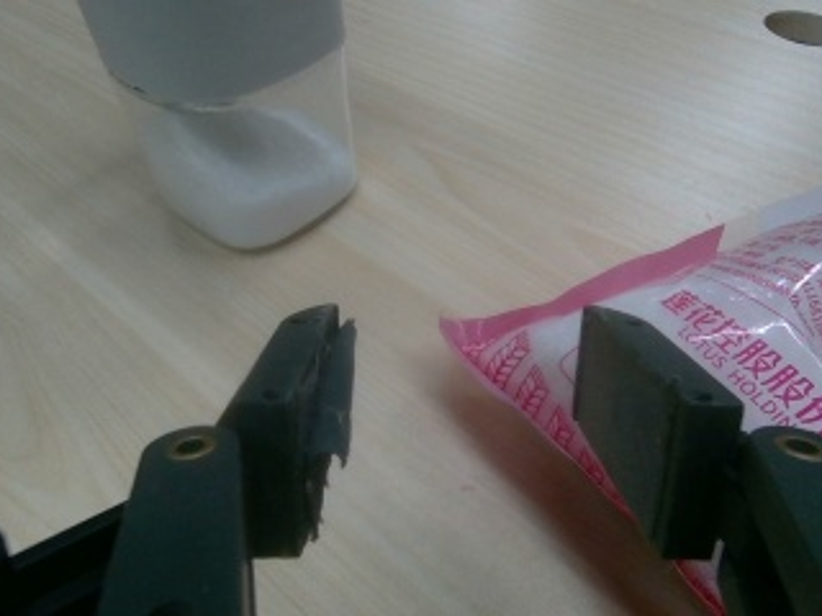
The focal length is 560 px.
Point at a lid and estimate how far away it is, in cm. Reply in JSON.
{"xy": [199, 52], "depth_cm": 15.8}
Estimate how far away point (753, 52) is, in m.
0.33
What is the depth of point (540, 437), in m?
0.17
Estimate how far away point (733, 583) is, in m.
0.07
